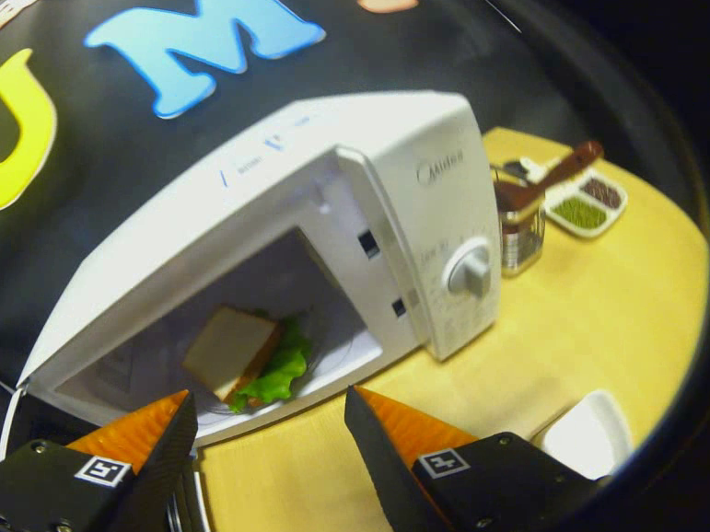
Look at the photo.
What depth does the camera see the spot at pixel (111, 109) at?
roughly 0.261 meters
Which one is more distant from the lens: the white microwave @ (320, 192) or the spot at pixel (392, 67)?
the spot at pixel (392, 67)
Which one is less deep in the scene, the spot at pixel (442, 165) or the spot at pixel (107, 187)?
the spot at pixel (442, 165)
In this picture, how far from the camera is the spot at pixel (282, 210)?
roughly 0.136 meters
